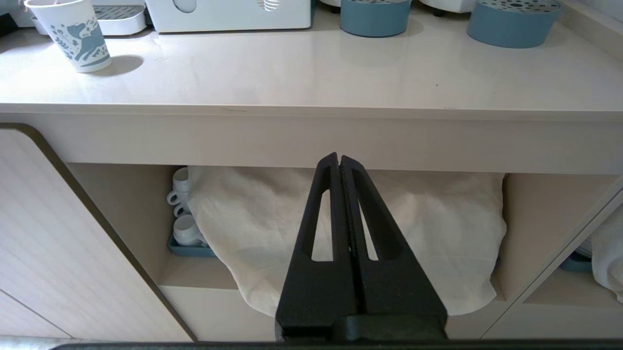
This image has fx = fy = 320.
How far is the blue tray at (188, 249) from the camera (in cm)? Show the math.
Real size ≈ 10.9 cm
Endpoints: (168, 242), (209, 257)
Size in pixels = √((209 − 168)² + (257 − 242)²) = 44 px
Depth = focal length × real size / size in pixels = 320 × 10.9 / 44 = 79.3 cm
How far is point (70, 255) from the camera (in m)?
0.640
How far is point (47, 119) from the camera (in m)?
0.428
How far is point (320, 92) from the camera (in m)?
0.402
